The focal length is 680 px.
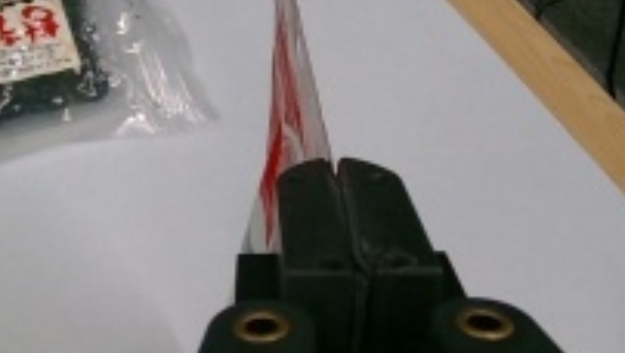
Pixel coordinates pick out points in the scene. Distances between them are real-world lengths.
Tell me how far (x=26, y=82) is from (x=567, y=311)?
358 mm

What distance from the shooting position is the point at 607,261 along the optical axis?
431 millimetres

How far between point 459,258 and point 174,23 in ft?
0.833

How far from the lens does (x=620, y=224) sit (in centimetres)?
44.8

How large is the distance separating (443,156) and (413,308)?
0.383m

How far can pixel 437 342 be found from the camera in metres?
0.070

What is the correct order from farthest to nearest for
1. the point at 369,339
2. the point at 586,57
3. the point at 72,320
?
the point at 586,57 → the point at 72,320 → the point at 369,339

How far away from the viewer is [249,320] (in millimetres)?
72

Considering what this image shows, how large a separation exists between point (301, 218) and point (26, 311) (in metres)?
0.310

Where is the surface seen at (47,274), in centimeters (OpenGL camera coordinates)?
(-14.7, -5.4, -36.6)

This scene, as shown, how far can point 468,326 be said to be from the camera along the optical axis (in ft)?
0.238

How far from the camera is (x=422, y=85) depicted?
484 mm

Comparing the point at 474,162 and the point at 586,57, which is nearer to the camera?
the point at 474,162

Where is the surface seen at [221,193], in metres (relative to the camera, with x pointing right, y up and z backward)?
(-0.057, -0.010, -0.411)

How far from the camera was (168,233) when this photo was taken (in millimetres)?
391

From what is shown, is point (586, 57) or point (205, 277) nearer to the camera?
point (205, 277)

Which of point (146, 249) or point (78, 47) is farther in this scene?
point (78, 47)

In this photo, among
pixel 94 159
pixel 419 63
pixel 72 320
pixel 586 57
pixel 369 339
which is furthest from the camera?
pixel 586 57

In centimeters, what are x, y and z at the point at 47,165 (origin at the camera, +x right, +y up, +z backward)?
(-16.1, 0.7, -40.0)

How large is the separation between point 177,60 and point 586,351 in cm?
31.2

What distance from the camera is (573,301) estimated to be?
41.2 cm

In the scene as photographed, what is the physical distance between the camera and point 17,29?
425 millimetres

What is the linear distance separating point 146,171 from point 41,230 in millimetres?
71
